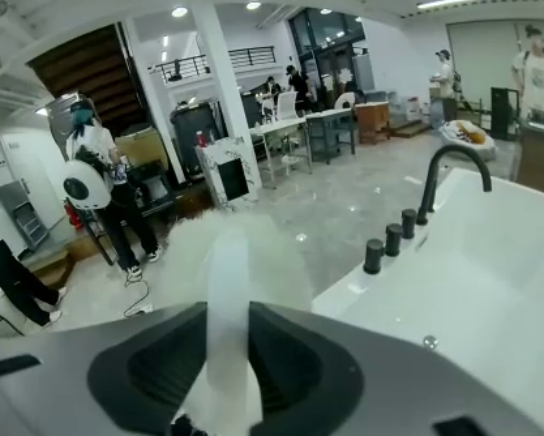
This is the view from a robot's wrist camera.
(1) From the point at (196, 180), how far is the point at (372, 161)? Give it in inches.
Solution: approximately 102.1 inches
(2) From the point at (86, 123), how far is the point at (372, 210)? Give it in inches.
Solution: approximately 100.0 inches
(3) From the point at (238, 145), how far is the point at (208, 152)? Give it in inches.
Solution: approximately 13.1 inches
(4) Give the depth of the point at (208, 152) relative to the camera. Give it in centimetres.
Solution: approximately 182.6 centimetres
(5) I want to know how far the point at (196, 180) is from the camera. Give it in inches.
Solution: approximately 100.7 inches
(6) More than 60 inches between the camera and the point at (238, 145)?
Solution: yes
